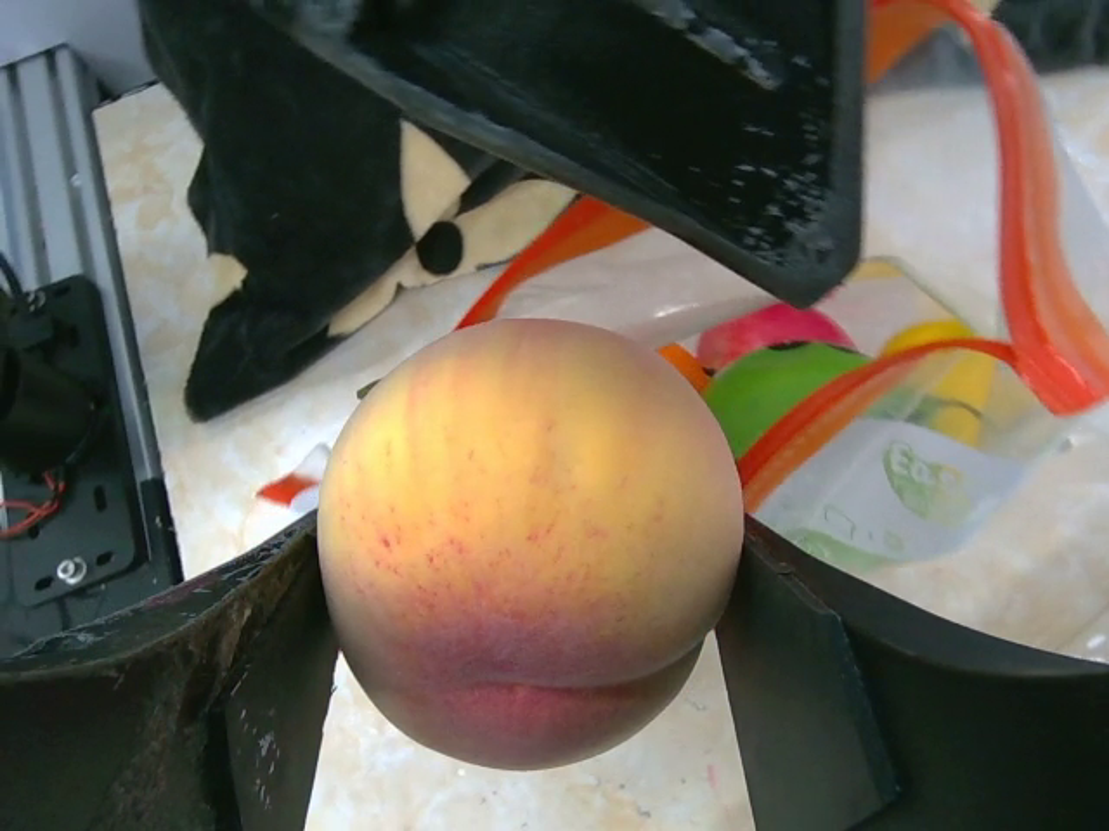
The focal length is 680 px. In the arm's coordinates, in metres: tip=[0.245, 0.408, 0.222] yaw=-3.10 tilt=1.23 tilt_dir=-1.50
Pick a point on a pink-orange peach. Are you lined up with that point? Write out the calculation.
Pink-orange peach: at (532, 502)
Where the gripper would land if lowered straight down: (537, 513)
Offset right in the picture ≈ 0.005 m
Offset up in the picture ≈ -0.011 m
Picture right, in the arm's axes = (cos(yaw), sin(yaw)) = (cos(-3.10), sin(-3.10)) = (-0.999, -0.042)
Picture up, in the arm's axes = (-sin(yaw), cos(yaw)) = (0.042, -0.999)
Move = offset right * picture right + offset up * picture up = 0.005 * (-0.999, -0.042) + (-0.011) * (0.042, -0.999) = (-0.005, 0.011) m
New position = tip + move = (0.245, 0.408) + (-0.005, 0.011) = (0.240, 0.419) m
Distance to move = sqrt((-0.005)^2 + 0.011^2) = 0.012 m
Lined up (within 0.02 m)? 0.012 < 0.02, so yes
